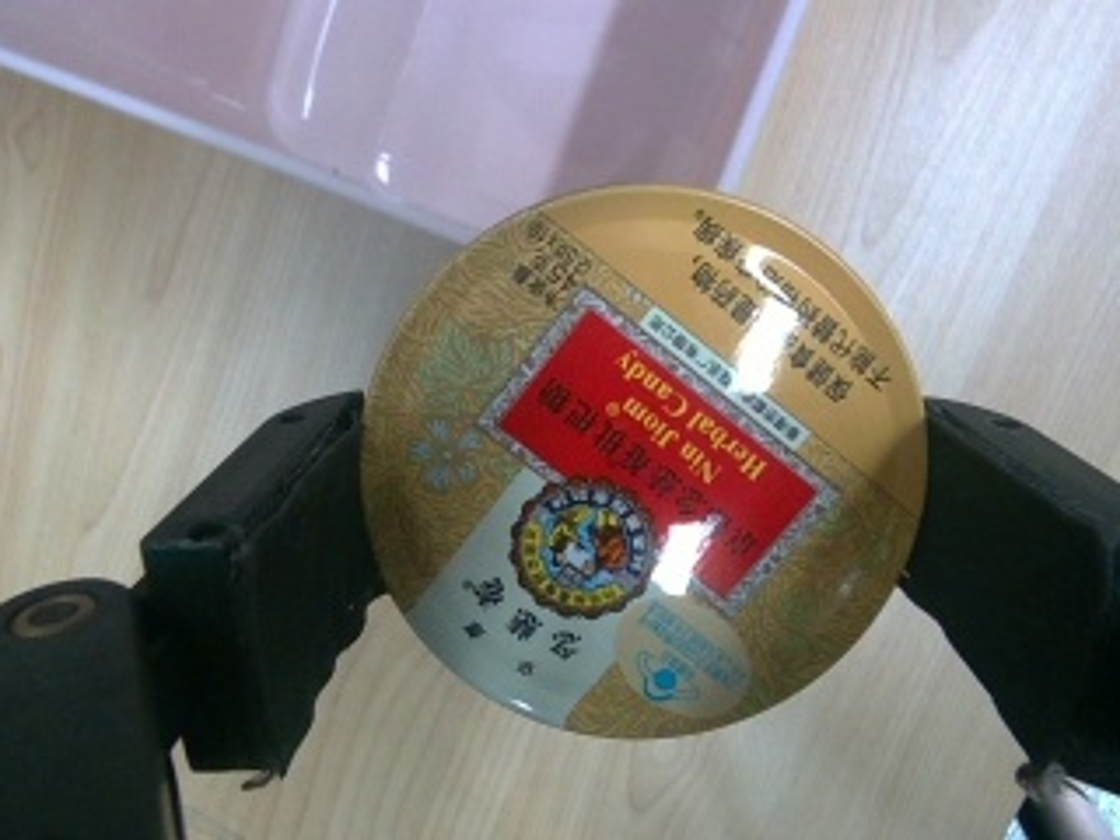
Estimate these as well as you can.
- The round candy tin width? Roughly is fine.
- 67 mm.
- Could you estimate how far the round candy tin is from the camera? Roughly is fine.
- 88 mm.
